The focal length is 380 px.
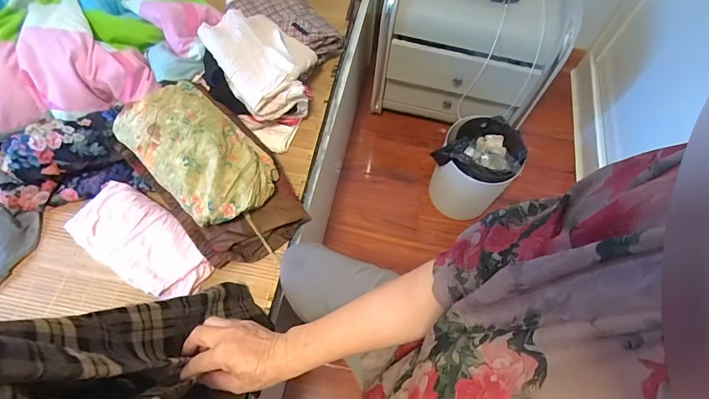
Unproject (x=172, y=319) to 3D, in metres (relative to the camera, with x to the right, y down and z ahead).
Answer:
(-0.235, 0.155, 0.493)

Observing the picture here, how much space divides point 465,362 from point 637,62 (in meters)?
1.557

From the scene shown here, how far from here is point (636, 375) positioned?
191mm

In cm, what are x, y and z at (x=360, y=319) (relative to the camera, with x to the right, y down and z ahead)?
(0.7, 13.6, 43.3)

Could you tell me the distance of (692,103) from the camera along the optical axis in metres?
1.519

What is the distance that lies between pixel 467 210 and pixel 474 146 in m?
0.230

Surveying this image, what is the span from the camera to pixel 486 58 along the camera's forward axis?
1029mm

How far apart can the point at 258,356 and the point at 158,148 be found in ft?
1.295

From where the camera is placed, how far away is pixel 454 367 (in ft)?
0.932

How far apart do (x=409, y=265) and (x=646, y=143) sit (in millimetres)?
1252

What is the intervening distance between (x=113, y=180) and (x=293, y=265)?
1.231 feet

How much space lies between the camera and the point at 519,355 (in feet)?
0.806

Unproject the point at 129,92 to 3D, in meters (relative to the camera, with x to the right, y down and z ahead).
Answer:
(-0.421, -0.201, 0.716)

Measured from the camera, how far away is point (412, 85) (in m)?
1.144

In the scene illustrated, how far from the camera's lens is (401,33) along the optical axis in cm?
100.8

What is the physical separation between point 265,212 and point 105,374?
38.4 centimetres

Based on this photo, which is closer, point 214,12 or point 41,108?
point 41,108

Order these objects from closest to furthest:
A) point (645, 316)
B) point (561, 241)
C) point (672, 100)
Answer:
point (645, 316) → point (561, 241) → point (672, 100)

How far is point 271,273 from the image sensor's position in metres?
0.687

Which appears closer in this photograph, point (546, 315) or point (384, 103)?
point (546, 315)

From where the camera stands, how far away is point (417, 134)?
1287 mm

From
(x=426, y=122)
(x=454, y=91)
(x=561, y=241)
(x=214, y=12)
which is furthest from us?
(x=426, y=122)

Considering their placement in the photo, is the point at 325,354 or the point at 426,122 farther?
the point at 426,122
